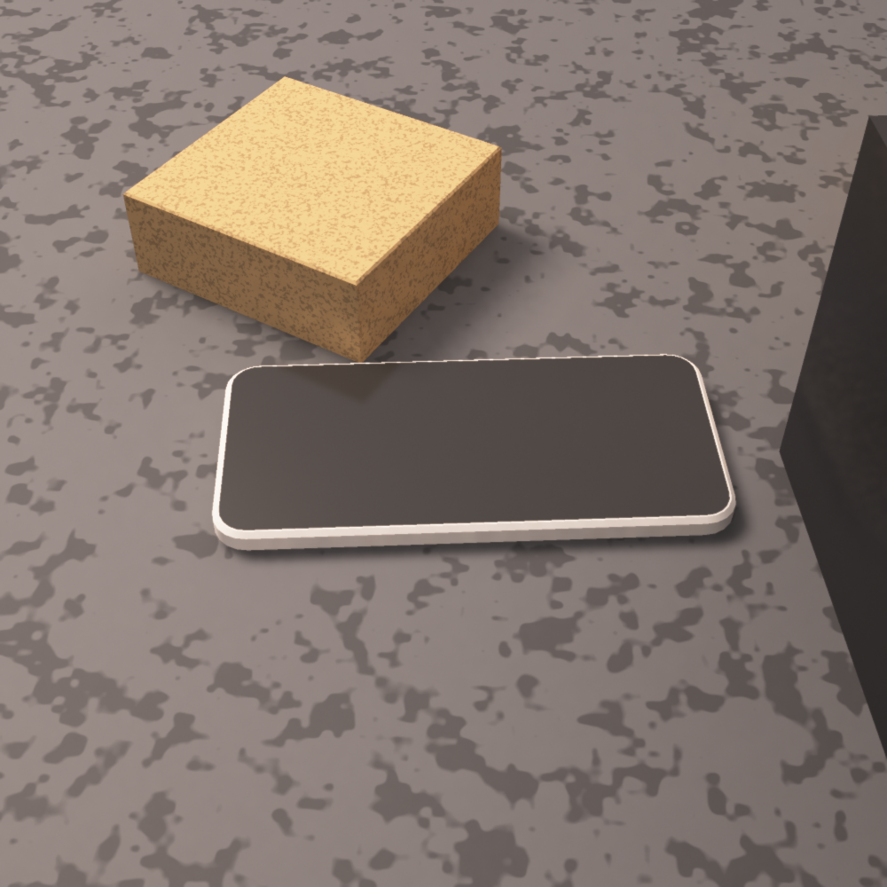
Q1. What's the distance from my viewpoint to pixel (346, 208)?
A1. Pixel (346, 208) sits 43.9 centimeters from the camera.

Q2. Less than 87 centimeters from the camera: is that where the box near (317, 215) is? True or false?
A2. True

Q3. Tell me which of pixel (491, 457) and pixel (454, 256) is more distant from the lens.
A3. Between pixel (491, 457) and pixel (454, 256), the more distant from the lens is pixel (454, 256).

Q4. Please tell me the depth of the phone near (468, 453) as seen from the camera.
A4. In camera coordinates, the phone near (468, 453) has a depth of 39.3 centimeters.

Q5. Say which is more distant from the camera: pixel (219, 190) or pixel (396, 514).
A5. Of pixel (219, 190) and pixel (396, 514), the more distant from the viewpoint is pixel (219, 190).

